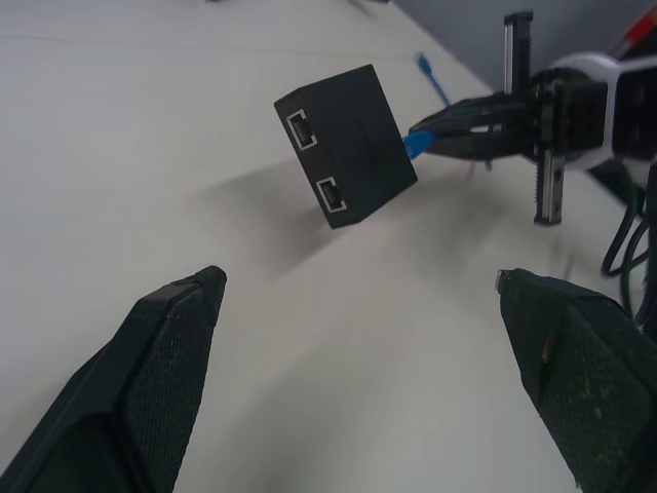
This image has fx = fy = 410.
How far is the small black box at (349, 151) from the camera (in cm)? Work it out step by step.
True span ≈ 6.1 cm
Edges: (321, 81), (373, 211)
Apparent span = √((373 - 321)² + (211 - 81)²) = 140 px
Depth = focal length · true span / apparent span = 410 · 6.1 / 140 = 17.9 cm
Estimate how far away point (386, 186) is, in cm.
19.4
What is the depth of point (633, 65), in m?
0.201
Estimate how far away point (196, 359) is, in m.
0.083
